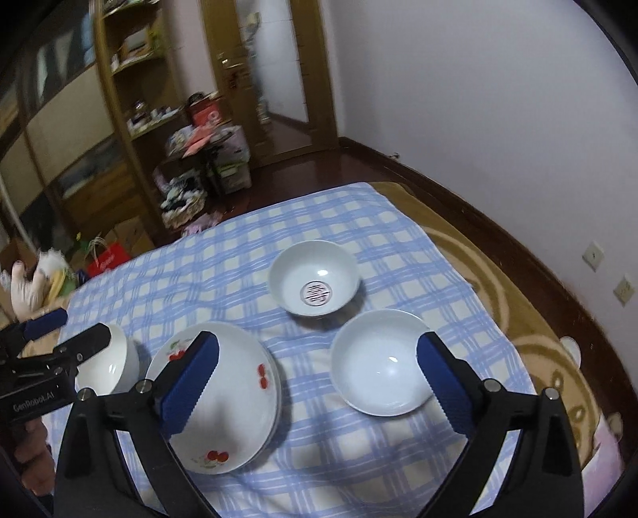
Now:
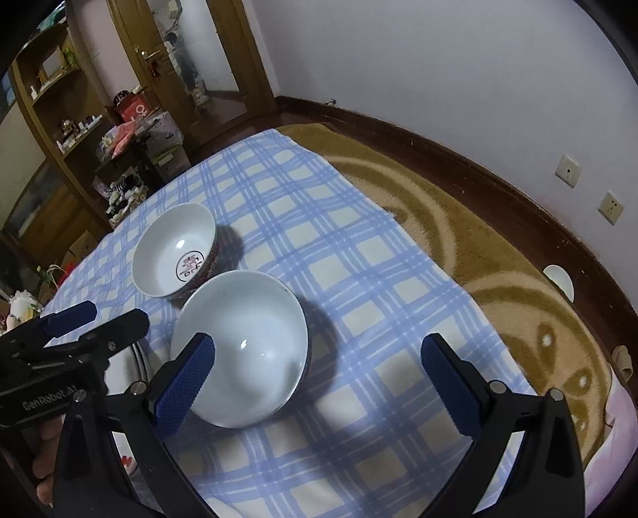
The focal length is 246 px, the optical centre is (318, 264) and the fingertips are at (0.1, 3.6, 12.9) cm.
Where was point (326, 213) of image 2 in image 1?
[428, 276]
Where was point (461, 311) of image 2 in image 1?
[509, 356]
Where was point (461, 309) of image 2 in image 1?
[509, 355]
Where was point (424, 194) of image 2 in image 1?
[490, 272]
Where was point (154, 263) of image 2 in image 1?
[282, 283]
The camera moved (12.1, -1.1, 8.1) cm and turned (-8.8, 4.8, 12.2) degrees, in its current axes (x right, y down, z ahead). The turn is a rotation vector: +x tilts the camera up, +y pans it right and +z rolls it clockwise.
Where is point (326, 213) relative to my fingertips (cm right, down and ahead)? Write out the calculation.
In image 1: (428, 276)
Lens distortion: too large to triangulate
Estimated depth ≈ 27.0 cm
Right of the camera = (x - centre x) * depth / focal length = (326 - 318) * 27.0 / 246 = 0.9 cm
Down from the camera = (y - centre y) * depth / focal length = (213 - 264) * 27.0 / 246 = -5.6 cm
From the fingertips = (right, down, depth) - fingertips = (0.9, -5.6, 27.0) - (0.1, 3.6, 12.9) = (0.8, -9.2, 14.1) cm
Between the fingers? no
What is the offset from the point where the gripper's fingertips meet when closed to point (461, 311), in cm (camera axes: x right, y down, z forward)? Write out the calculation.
In image 1: (509, 356)
Lens distortion: too large to triangulate
Estimated depth ≈ 18.1 cm
Right of the camera ≈ 12.2 cm
Down from the camera ≈ 4.0 cm
From the fingertips = (right, down, depth) - fingertips = (12.2, 4.0, 18.1) - (0.1, 3.6, 12.9) = (12.1, 0.4, 5.2) cm
Between the fingers? no
